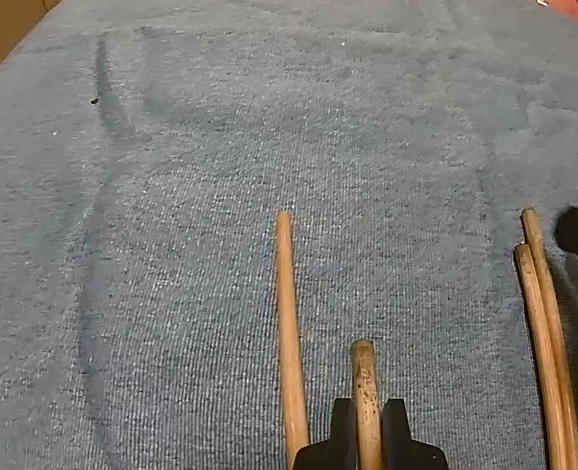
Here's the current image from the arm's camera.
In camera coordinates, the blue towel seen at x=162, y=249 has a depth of 5.6 inches.
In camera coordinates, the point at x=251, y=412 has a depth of 4.5 inches.
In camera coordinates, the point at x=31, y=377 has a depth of 4.6 inches.
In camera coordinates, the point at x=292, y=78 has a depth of 7.8 inches.
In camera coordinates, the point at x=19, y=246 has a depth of 5.5 inches.
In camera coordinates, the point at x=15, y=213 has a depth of 5.9 inches.
